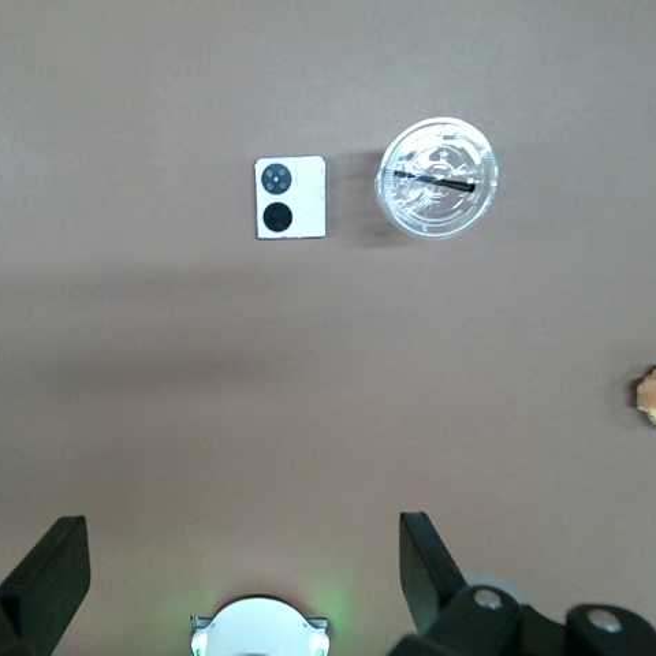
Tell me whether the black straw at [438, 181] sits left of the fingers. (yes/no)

No

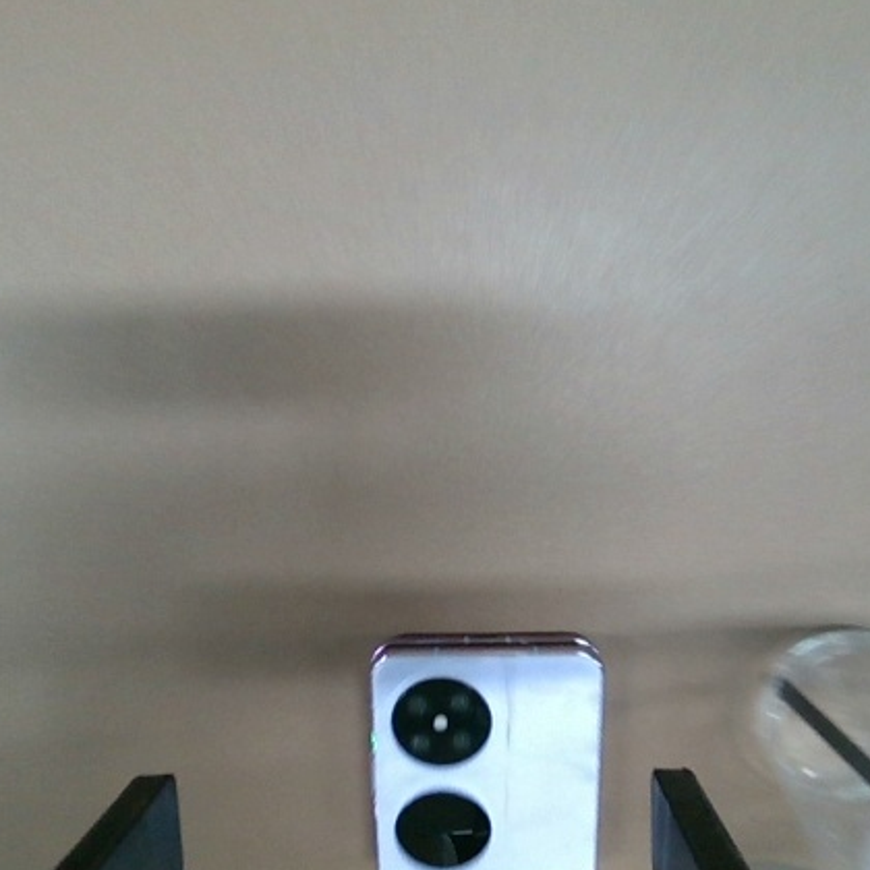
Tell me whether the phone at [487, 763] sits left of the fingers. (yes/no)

No

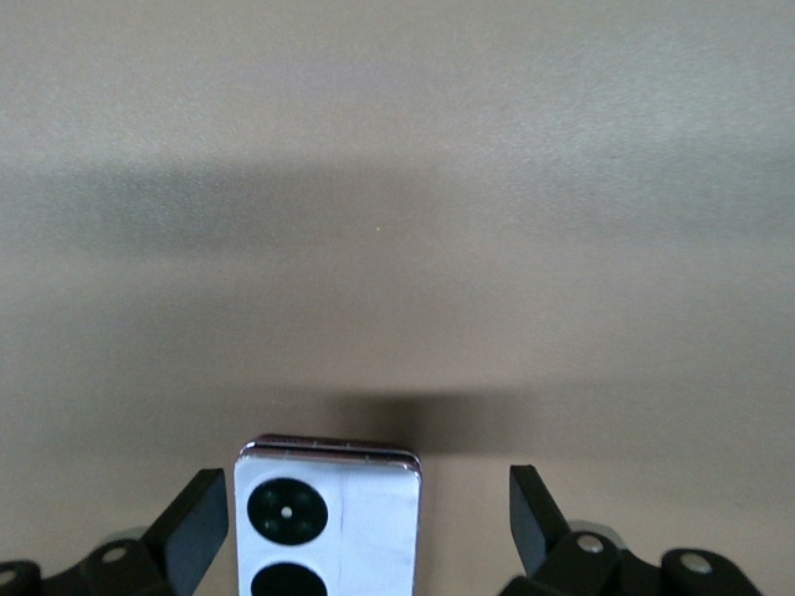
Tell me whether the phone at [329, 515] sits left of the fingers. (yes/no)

Yes

